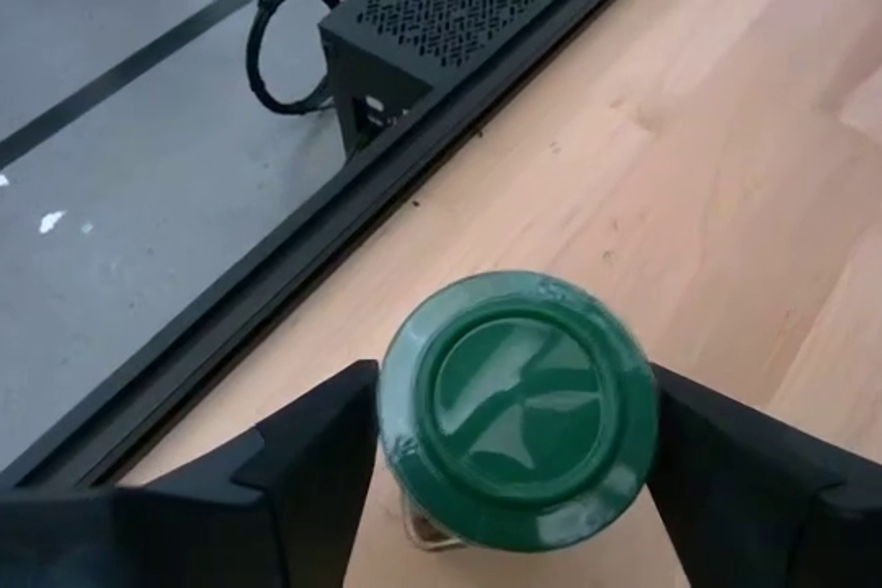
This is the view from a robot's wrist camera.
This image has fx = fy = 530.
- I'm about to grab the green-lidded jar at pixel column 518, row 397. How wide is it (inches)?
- 1.7 inches.
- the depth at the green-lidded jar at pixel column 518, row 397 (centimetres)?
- 8.1 centimetres.
